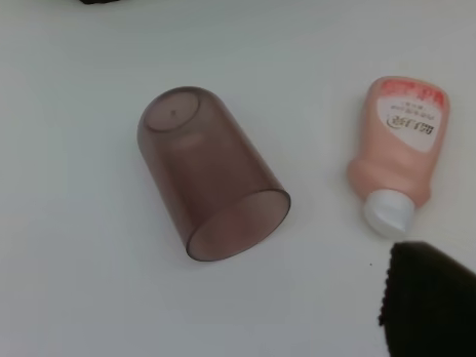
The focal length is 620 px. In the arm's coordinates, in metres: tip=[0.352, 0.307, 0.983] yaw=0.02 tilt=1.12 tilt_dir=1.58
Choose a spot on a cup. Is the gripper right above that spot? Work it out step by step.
Cup: at (210, 173)
Where the gripper would land: below the picture
Offset right in the picture ≈ 0.027 m
Offset up in the picture ≈ 0.134 m
Picture right, in the arm's axes = (cos(yaw), sin(yaw)) = (cos(0.02), sin(0.02)) = (1.000, 0.020)
Picture up, in the arm's axes = (-sin(yaw), cos(yaw)) = (-0.020, 1.000)
Move = offset right · picture right + offset up · picture up = 0.027 · (1.000, 0.020) + 0.134 · (-0.020, 1.000) = (0.024, 0.135) m
Goal = tip + move = (0.352, 0.307) + (0.024, 0.135) = (0.376, 0.442) m
Distance to move = √(0.024² + 0.135²) = 0.137 m
Lined up (within 0.02 m)? 0.137 ≥ 0.02, so no
